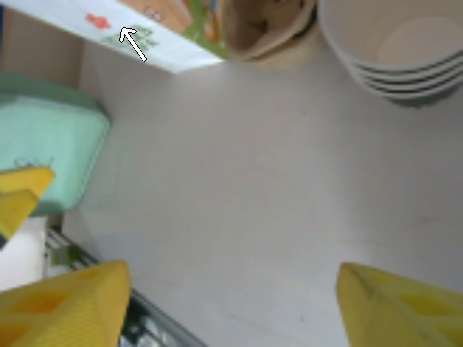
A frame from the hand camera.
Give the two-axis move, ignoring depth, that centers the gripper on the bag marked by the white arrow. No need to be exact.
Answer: left: 5in, then up: 3in
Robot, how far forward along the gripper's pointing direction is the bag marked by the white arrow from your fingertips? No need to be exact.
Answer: 11in
